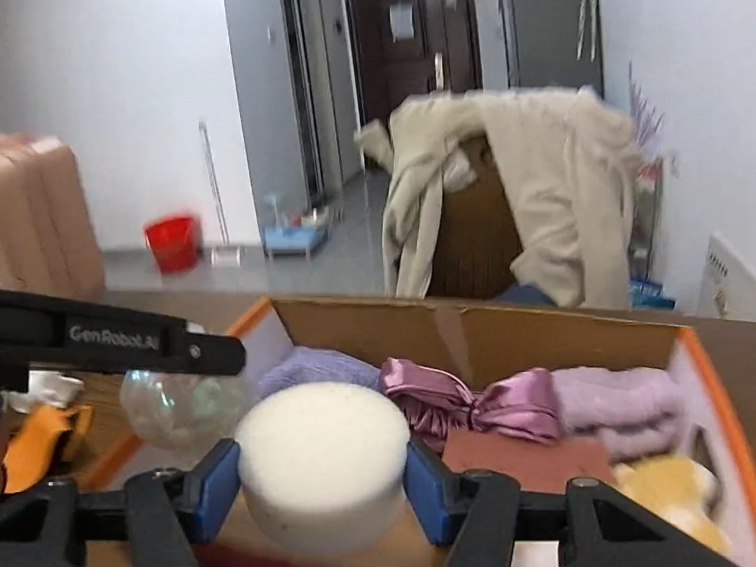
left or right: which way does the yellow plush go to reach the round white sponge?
left
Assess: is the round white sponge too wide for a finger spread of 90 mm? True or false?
false
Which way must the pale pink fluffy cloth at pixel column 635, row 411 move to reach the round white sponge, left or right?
left
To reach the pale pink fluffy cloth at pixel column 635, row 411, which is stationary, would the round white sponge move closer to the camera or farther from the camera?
farther
